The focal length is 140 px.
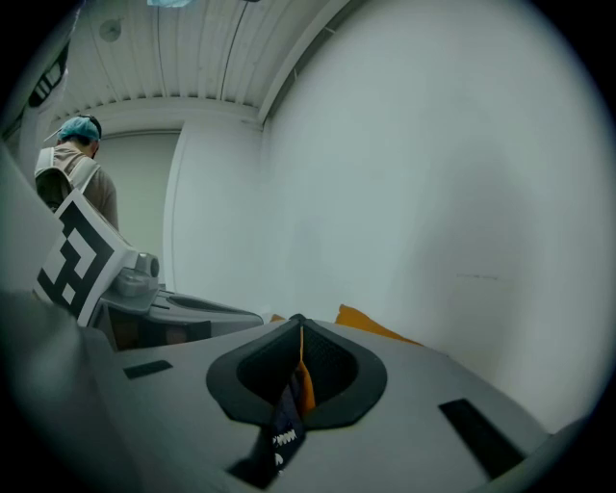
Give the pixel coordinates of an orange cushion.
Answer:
(371, 325)

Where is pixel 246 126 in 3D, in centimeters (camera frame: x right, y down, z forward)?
(-72.0, -139.9, 134.4)

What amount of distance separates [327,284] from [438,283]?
45.0 centimetres

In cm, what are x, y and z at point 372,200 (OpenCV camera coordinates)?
(21.8, -15.4, 45.7)

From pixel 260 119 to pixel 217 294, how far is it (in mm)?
1979

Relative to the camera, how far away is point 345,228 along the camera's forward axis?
1.861 ft

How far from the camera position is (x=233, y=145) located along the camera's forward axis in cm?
128.3

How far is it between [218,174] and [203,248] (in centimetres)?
73.7

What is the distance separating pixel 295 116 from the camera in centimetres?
93.1

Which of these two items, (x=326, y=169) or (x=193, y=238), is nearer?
(x=326, y=169)

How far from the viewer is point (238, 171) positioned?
1.32 metres

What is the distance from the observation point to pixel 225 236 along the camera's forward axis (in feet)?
4.16

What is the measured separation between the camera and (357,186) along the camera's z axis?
1.666 ft

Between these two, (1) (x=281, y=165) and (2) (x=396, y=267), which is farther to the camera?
(1) (x=281, y=165)

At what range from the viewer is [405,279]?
1.201ft

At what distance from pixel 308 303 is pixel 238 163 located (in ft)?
4.92

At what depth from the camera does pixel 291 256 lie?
36.90 inches

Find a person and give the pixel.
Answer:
[74,163]

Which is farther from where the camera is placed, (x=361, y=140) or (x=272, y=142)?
(x=272, y=142)
